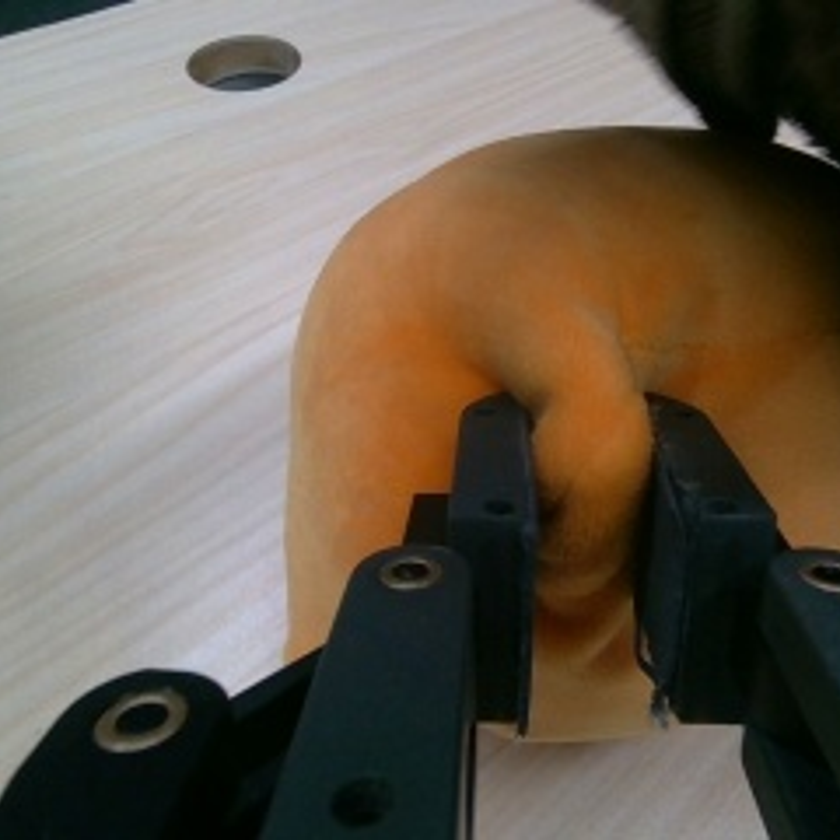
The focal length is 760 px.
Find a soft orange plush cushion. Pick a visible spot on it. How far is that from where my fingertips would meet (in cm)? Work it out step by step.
Where the fingertips would meet: at (579, 470), depth ≈ 11.4 cm
Soft orange plush cushion: at (600, 267), depth ≈ 9.6 cm
Forward = object depth - fingertip depth = 9.6 - 11.4 = -1.8 cm
Right of the fingertips ≈ 0.1 cm
Down from the fingertips ≈ -2.7 cm
Total distance = √(forward² + right² + down²) = √((-1.8)² + 0.1² + (-2.7)²) = 3.2 cm
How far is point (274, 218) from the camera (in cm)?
27.2
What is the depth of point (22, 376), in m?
0.222
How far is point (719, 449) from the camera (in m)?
0.089
